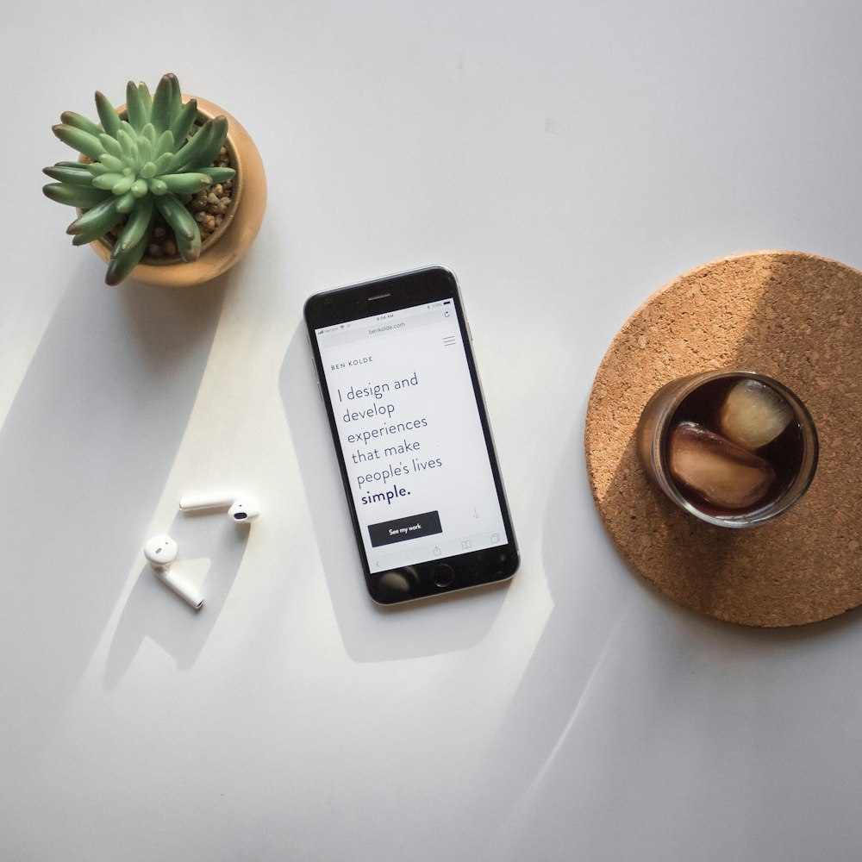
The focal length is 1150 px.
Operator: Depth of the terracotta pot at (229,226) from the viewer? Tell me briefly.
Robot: It's about 51.4 cm away.
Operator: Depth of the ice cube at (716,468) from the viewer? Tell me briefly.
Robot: It's about 51.1 cm away.
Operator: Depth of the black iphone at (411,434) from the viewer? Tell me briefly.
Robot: It's about 56.7 cm away.
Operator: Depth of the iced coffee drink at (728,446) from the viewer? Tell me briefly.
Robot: It's about 51.0 cm away.
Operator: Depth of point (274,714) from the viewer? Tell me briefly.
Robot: It's about 57.8 cm away.
